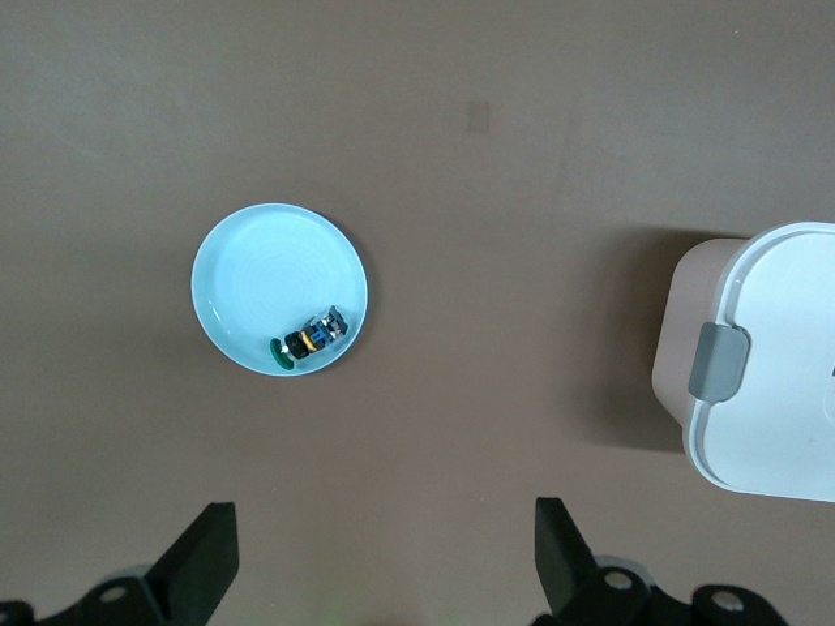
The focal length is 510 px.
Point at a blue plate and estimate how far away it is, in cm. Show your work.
Position in the image: (270, 268)
Edges: (192, 289), (367, 289)
Apparent span = 367 - 192 = 175 px
Real span ~ 18.4 cm
Distance from the camera = focal length * real span / apparent span = 510 * 18.4 / 175 = 53.6 cm
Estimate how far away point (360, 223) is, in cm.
53.0
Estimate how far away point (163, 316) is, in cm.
55.3
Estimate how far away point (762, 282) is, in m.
0.387
